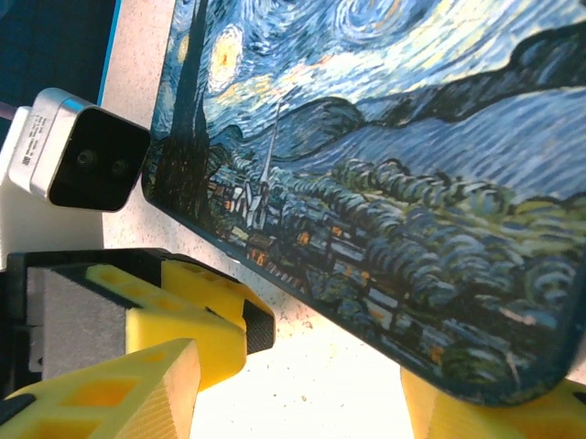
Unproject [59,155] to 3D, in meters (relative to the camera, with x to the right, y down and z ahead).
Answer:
(-0.085, -0.025, 0.129)

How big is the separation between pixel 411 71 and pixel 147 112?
39.0 centimetres

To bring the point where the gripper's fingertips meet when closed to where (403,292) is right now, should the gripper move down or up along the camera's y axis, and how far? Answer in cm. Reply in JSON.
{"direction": "up", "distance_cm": 2.2}

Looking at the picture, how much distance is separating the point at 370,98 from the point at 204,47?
87mm

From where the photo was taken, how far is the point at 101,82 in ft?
2.042

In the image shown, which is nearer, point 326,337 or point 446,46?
point 446,46

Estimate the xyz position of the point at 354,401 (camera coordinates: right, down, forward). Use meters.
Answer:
(0.027, 0.079, 0.158)

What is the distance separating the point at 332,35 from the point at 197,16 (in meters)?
0.085

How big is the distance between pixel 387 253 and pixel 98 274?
105mm

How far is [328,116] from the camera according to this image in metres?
0.082

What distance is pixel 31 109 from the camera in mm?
134

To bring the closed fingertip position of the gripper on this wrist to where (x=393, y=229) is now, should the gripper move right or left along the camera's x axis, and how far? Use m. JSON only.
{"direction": "right", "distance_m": 0.017}

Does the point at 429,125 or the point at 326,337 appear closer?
the point at 429,125

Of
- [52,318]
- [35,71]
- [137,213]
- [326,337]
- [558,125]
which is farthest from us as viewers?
[35,71]

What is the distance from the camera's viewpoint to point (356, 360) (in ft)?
0.523

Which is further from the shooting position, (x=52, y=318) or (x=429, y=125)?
(x=52, y=318)

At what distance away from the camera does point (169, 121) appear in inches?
5.88

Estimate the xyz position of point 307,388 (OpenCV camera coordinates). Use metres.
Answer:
(0.006, 0.083, 0.179)

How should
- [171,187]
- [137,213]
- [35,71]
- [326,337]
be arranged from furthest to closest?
1. [35,71]
2. [137,213]
3. [326,337]
4. [171,187]

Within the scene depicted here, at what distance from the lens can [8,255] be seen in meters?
0.128

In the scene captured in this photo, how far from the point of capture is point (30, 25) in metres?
0.546

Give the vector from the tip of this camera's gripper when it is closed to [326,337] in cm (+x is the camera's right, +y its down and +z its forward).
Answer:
(1.4, 2.1, 8.1)

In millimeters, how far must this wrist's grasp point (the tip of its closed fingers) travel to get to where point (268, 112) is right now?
66

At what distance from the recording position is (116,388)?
0.236 ft

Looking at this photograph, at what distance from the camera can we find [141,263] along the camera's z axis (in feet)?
0.557

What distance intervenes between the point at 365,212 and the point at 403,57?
0.103ft
